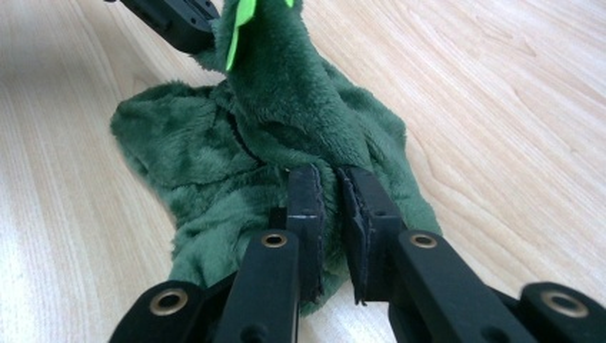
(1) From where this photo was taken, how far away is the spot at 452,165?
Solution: 19.5 centimeters
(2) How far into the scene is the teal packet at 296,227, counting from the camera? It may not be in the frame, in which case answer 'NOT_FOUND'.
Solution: NOT_FOUND
